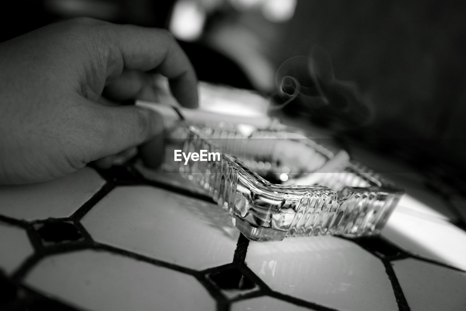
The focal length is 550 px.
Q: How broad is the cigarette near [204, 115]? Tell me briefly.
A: The span of the cigarette near [204, 115] from edge to edge is 7 mm.
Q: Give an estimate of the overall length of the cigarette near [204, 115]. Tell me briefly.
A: At its longest, the cigarette near [204, 115] measures roughly 80 mm.
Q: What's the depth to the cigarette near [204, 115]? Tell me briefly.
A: Relative to the camera, the cigarette near [204, 115] sits at a depth of 327 mm.
